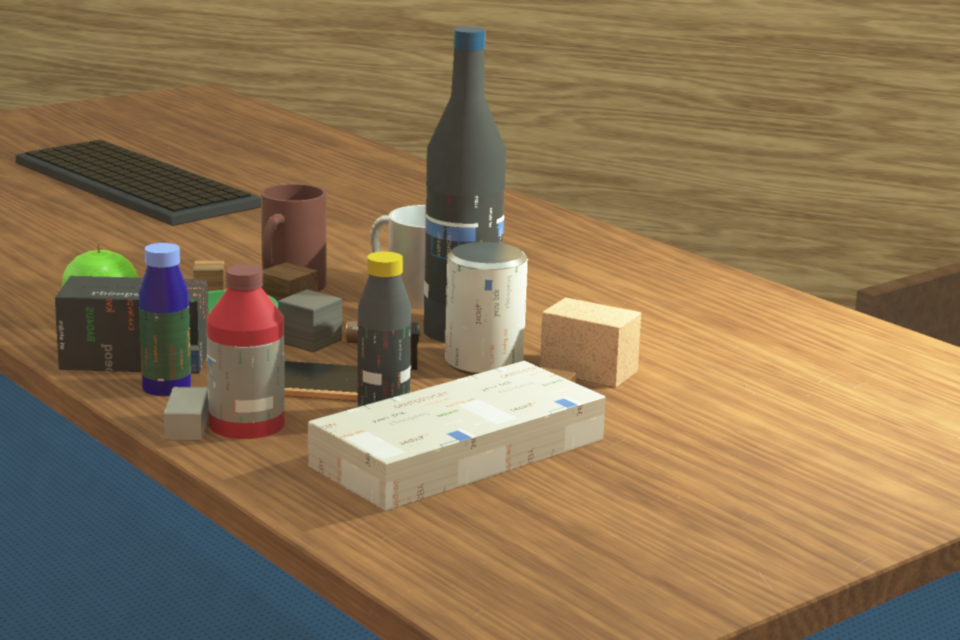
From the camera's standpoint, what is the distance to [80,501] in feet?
11.581

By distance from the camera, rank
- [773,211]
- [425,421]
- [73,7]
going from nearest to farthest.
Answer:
[425,421] → [773,211] → [73,7]

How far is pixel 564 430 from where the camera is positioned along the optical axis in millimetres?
1499

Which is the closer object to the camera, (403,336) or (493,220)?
(403,336)

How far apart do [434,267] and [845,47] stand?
8.114 feet

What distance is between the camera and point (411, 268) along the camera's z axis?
5.999ft

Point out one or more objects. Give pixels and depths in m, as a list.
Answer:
- bottle (461, 176): 1.689 m

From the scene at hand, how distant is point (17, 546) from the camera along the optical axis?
3342 mm

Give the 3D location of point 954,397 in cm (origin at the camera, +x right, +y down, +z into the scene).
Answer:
(43.7, 7.1, 165.1)

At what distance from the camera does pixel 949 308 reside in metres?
3.764

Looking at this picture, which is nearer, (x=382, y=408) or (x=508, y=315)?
(x=382, y=408)

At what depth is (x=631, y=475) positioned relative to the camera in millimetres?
1468

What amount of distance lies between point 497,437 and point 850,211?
279.5 cm

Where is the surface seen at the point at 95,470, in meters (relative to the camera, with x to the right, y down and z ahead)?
(-0.786, 0.308, 3.669)

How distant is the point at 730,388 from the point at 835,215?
8.334 feet

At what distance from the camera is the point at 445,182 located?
5.566 ft

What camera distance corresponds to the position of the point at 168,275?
157.1 centimetres

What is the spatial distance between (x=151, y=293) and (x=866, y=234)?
2.793m
